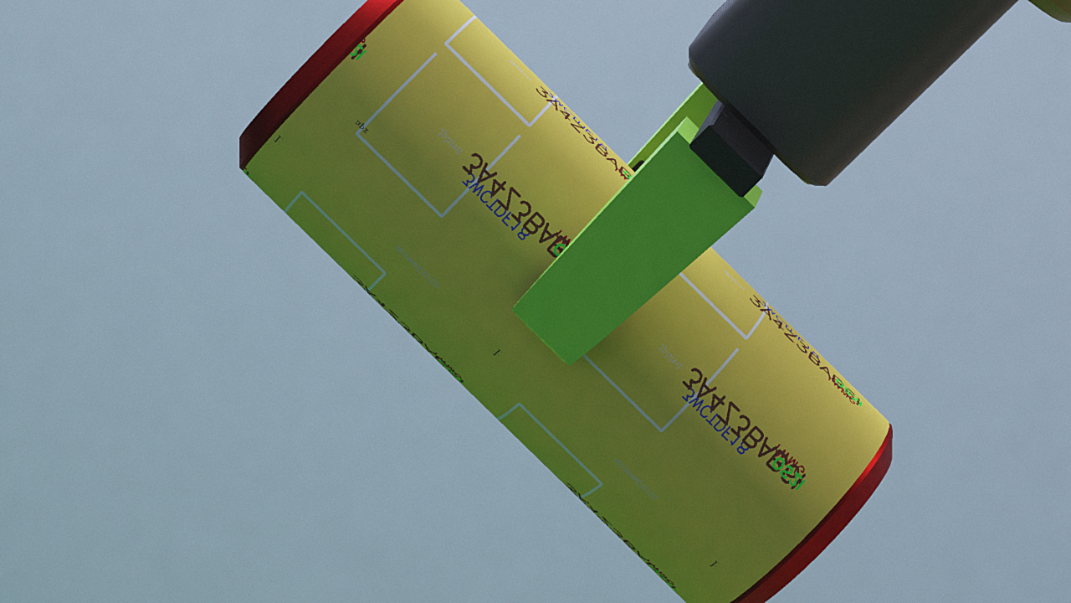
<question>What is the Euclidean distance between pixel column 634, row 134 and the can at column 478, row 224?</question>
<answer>approx 3.11 metres</answer>
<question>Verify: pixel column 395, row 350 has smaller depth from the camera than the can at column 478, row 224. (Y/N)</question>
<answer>N</answer>
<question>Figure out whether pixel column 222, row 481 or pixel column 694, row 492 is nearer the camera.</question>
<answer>Pixel column 694, row 492, by the look of it.</answer>
